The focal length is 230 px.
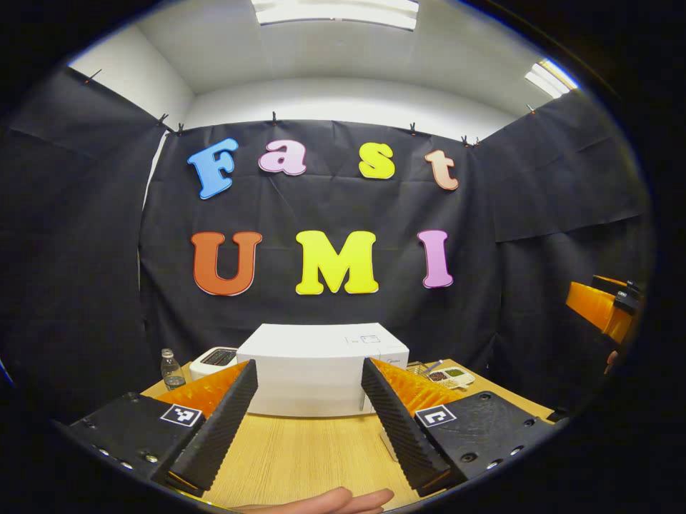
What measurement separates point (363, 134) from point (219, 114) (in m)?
0.88

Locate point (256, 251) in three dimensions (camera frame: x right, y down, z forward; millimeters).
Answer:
(-344, -25, 870)

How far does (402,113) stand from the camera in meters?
1.17

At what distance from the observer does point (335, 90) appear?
1158 mm

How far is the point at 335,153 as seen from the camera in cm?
99.8

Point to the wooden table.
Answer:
(304, 457)

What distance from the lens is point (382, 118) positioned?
112.9 centimetres

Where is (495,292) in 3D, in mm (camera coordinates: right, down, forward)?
(825, 206, 1013)

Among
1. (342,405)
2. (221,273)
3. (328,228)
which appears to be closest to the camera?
(342,405)

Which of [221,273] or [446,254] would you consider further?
[446,254]

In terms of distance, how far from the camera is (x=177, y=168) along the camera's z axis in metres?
0.80

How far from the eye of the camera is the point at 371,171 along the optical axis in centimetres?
102.2

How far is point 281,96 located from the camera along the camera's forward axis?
3.524ft

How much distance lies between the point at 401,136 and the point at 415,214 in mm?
537

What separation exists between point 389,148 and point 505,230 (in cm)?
77.9

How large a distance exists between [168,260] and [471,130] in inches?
78.99

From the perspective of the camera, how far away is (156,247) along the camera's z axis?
0.70m

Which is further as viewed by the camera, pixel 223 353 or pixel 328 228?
pixel 328 228
